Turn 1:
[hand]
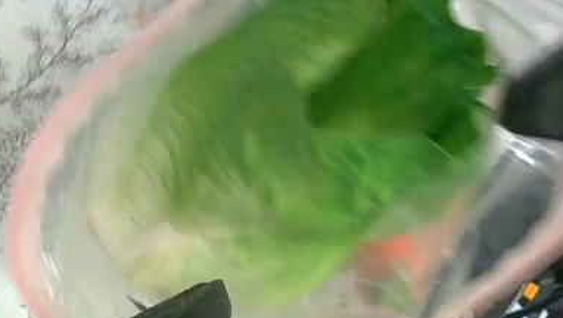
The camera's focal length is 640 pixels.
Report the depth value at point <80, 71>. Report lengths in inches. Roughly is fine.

~15 inches.

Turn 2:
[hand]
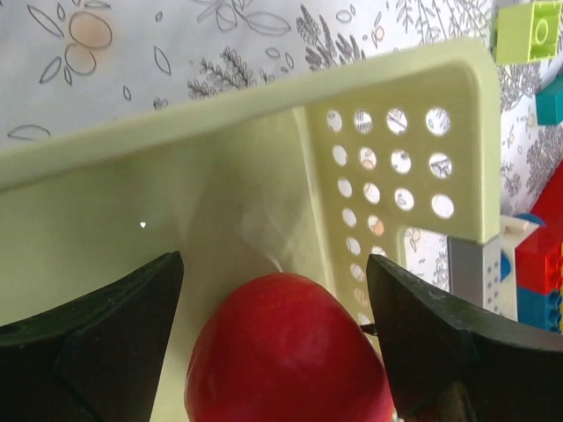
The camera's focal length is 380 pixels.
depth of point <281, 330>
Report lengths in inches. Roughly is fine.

~5 inches.

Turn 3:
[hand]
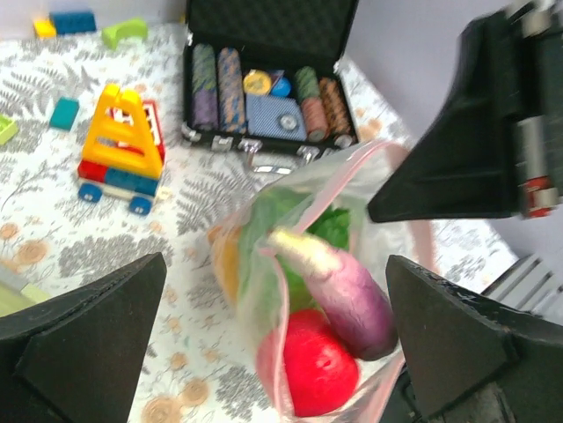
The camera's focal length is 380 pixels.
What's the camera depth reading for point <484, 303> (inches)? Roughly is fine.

~4 inches.

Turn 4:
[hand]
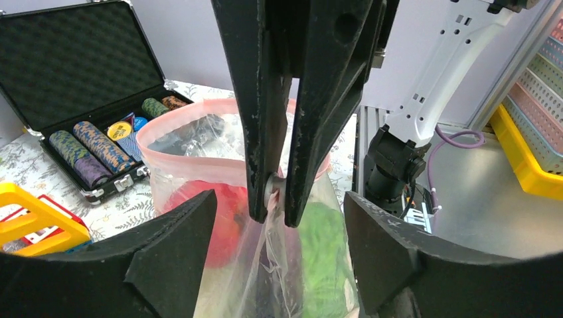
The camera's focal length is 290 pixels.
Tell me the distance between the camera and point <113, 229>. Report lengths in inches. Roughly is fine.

~18 inches.

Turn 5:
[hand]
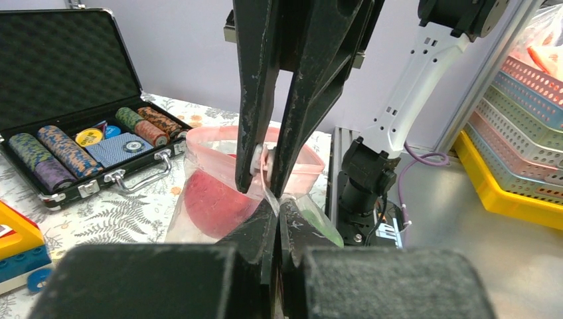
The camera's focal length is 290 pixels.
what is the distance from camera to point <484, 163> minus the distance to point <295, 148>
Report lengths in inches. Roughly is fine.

~21 inches.

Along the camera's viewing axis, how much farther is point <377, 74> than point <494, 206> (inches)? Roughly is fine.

~5 inches.

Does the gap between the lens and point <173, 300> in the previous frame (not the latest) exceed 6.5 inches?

No.

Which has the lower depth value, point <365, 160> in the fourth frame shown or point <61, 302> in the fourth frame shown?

Point <61, 302> in the fourth frame shown.

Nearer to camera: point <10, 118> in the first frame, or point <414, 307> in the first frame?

Point <414, 307> in the first frame.

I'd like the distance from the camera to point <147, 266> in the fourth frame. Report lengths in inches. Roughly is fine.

~3 inches.

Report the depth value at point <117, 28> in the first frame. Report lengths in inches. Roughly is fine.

~16 inches.

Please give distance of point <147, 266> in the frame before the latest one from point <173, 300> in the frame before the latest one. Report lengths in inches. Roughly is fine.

~1 inch.

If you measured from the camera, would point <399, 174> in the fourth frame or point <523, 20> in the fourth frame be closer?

Point <399, 174> in the fourth frame.

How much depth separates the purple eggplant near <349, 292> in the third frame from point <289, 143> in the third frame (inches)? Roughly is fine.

~15 inches.

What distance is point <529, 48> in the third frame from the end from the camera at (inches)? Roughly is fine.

~7 inches.

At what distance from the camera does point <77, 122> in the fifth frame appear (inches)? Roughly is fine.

~23 inches.

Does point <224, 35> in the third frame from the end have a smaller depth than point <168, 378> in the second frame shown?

No.

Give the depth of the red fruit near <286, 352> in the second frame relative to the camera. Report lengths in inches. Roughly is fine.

~5 inches.

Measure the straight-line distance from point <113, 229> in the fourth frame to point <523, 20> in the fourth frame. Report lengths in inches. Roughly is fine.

~34 inches.

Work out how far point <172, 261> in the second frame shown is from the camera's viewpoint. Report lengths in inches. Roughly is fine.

~5 inches.

